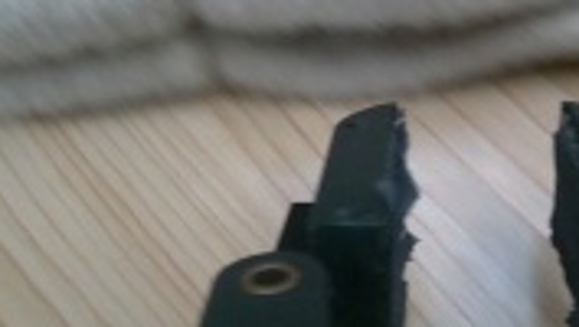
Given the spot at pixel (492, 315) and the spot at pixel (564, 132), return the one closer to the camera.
the spot at pixel (564, 132)
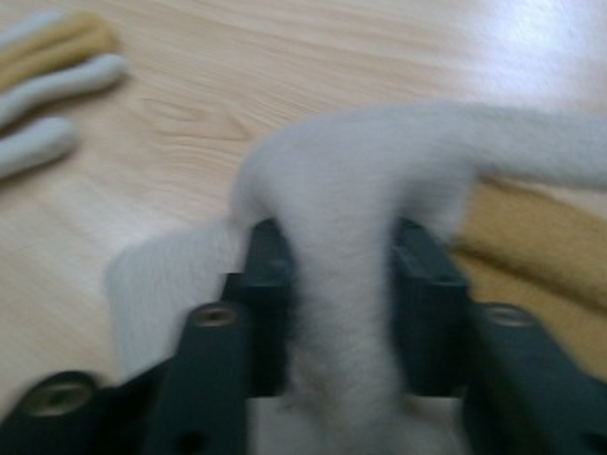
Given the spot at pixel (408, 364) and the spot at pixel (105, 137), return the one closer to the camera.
the spot at pixel (408, 364)
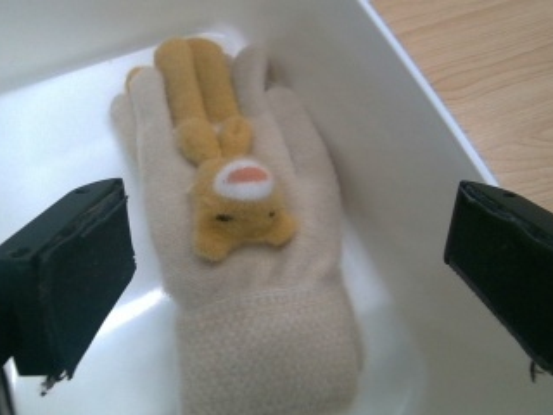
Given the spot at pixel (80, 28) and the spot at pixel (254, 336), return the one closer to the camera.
the spot at pixel (254, 336)
